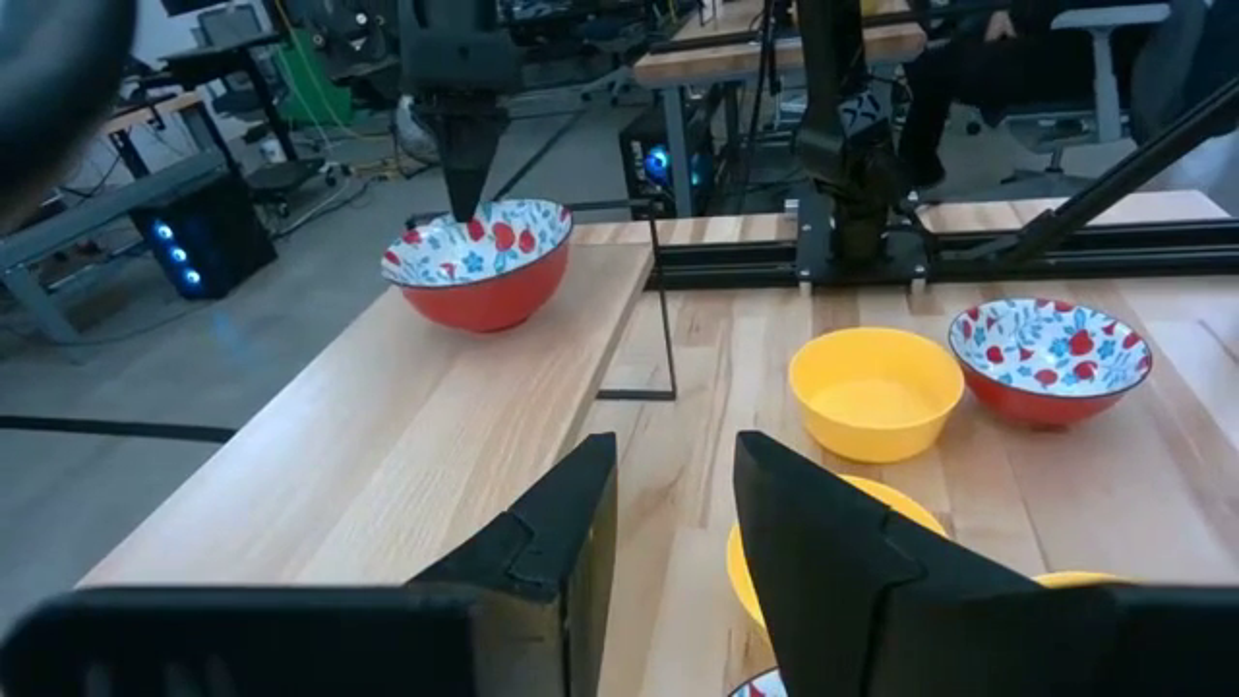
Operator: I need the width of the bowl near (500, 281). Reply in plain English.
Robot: A gripper closing on the bowl near (500, 281) needs an opening of about 9.6cm.
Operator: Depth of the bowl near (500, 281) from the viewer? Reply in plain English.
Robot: The distance from the camera to the bowl near (500, 281) is 34.2cm.
